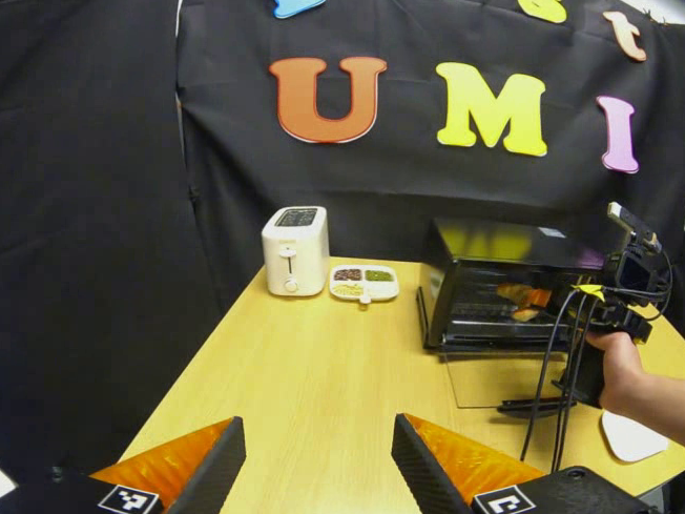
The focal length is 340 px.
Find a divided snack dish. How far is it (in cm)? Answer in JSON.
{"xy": [364, 282], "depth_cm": 72.1}
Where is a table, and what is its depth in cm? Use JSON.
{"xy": [308, 420], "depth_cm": 40.4}
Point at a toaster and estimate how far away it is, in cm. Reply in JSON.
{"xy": [295, 250], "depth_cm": 61.9}
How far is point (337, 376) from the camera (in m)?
0.48
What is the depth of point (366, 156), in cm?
80.4
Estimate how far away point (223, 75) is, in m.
0.68
